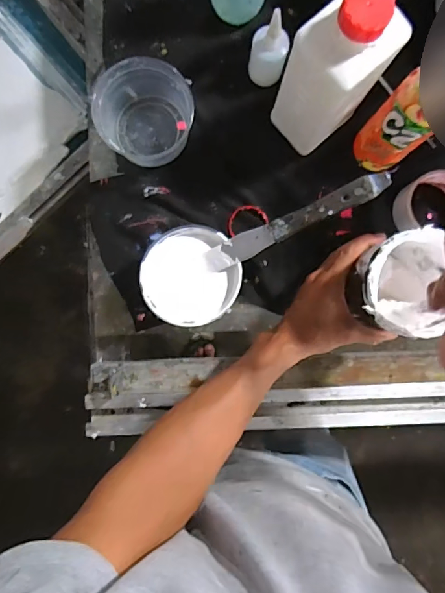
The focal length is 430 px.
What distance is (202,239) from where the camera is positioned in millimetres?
510

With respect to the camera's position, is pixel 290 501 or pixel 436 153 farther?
pixel 436 153

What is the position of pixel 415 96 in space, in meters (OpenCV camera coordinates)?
(0.182, -0.188, 0.407)

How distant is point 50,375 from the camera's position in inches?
55.25

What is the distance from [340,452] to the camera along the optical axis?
0.732 meters

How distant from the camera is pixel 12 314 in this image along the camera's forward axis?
4.349ft

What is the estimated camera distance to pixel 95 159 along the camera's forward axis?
55.5 cm

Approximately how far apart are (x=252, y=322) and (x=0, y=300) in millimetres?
1028

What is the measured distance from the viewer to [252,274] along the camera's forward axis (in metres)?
0.554

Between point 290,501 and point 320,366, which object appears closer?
point 290,501

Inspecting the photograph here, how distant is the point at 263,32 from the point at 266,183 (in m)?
0.166

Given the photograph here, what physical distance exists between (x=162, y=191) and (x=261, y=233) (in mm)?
161

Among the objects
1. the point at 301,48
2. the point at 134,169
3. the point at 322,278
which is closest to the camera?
the point at 301,48

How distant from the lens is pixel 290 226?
1.465ft

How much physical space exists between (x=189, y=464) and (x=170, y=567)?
107 mm

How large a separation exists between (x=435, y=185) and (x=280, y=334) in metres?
0.288

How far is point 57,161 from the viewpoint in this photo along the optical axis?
65.6cm

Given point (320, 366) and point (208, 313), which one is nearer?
point (208, 313)

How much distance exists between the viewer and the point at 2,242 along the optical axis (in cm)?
64.3

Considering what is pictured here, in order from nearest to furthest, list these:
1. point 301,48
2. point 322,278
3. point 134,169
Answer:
point 301,48
point 322,278
point 134,169

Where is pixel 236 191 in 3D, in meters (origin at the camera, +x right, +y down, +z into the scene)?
(0.018, -0.136, 0.557)

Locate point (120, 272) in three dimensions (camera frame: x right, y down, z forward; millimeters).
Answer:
(-131, -31, 557)

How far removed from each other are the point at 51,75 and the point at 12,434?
44.19 inches
